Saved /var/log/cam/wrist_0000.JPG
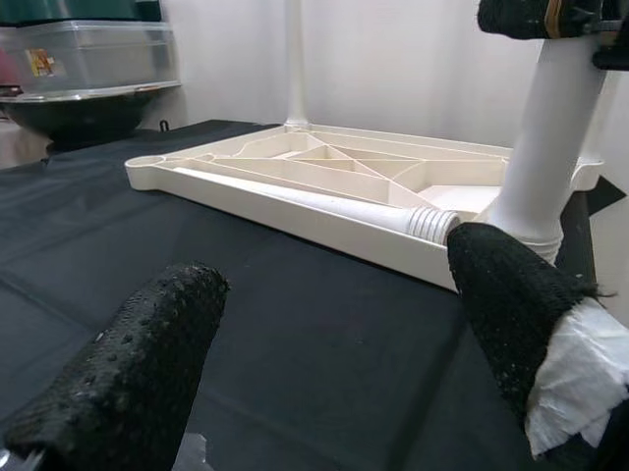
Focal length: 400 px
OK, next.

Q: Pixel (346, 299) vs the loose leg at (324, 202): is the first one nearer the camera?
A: yes
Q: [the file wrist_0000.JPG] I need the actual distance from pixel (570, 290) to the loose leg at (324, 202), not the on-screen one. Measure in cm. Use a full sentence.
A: distance from pixel (570, 290) to the loose leg at (324, 202) is roughly 30.3 centimeters
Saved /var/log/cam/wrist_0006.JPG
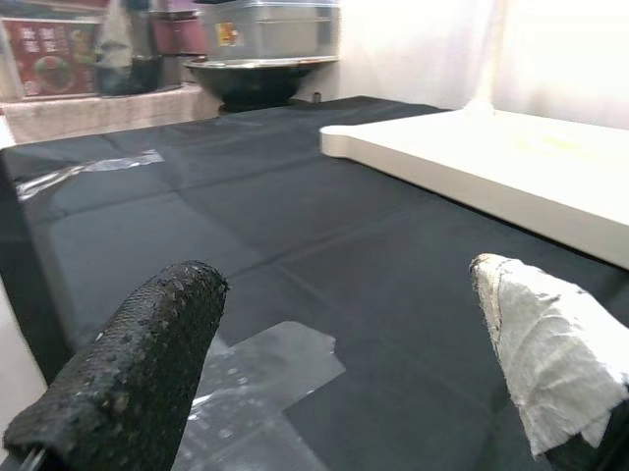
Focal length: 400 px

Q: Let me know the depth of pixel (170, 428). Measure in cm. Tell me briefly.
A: From the lens, pixel (170, 428) is about 7.0 centimeters away.
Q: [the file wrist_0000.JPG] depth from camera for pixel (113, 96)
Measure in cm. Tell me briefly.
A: Judging by eye, pixel (113, 96) is 85.0 centimeters from the camera.
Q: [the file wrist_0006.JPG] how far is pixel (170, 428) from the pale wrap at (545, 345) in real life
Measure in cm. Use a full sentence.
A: The real-world distance between the pale wrap at (545, 345) and pixel (170, 428) is approximately 6.9 centimeters.
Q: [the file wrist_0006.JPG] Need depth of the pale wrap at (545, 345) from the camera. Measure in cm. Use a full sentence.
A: The pale wrap at (545, 345) appears at a camera distance of 7.2 centimeters.
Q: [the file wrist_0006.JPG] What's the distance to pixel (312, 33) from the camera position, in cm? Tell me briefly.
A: Measured from the camera, pixel (312, 33) is 101.4 centimeters away.
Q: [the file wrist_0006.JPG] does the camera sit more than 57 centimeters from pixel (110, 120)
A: yes
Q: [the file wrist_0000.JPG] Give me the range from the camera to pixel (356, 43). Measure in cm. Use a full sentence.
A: Relative to the camera, pixel (356, 43) sits at a depth of 76.4 centimeters.
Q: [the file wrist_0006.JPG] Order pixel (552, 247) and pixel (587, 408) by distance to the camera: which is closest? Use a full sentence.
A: Checking pixel (552, 247) against pixel (587, 408), the one with less depth is pixel (587, 408).
